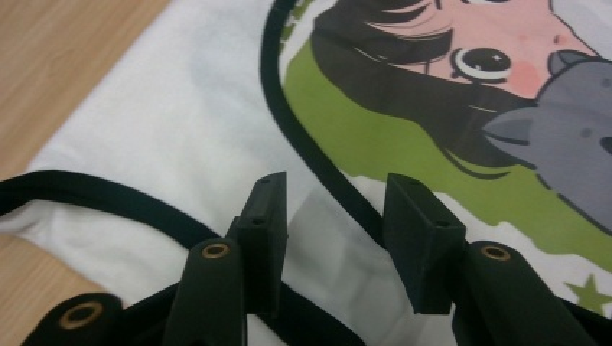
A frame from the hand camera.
<question>Tell me which of the black strap at pixel [100, 189] and the point at [254, 287] is more distant from the lens. Tell me briefly.</question>
<answer>The black strap at pixel [100, 189], by depth.</answer>
<question>What's the distance to the point at [108, 183] from the camera position, in cm? Tell me briefly.</question>
<answer>Depth: 13.9 centimetres.</answer>
<question>please estimate depth for the point at [433, 42]
In cm, please. Tell me briefly.</question>
<answer>13.8 centimetres.</answer>
<question>Could you check which is nearer to the camera, the point at [572, 20] or the point at [435, 224]? Answer in a sentence.</question>
<answer>The point at [435, 224] is closer to the camera.</answer>
<question>Please tell me the depth of the point at [97, 87] as seen from the camera. In cm, please. Tell me briefly.</question>
<answer>Somewhere near 16.4 centimetres.</answer>
<question>Give me the range from the camera to the point at [448, 157]. In cm, please. Tell me briefly.</question>
<answer>Around 11.7 centimetres.</answer>
